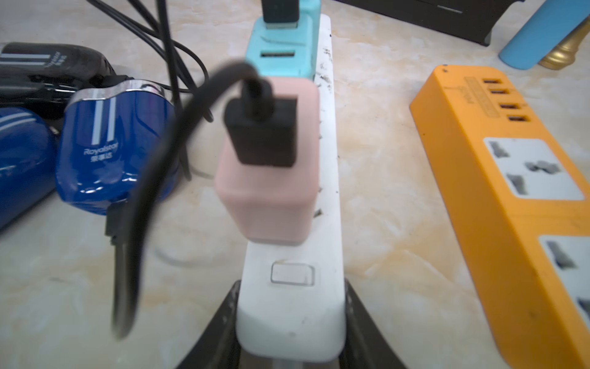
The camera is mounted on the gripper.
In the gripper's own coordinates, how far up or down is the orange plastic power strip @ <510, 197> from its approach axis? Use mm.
37 mm up.

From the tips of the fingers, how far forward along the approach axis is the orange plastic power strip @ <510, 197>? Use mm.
About 19 mm.

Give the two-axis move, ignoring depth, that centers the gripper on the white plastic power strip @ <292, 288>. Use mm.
1 mm right / 17 mm up.

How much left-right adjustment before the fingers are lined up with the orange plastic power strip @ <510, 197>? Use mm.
102 mm right.

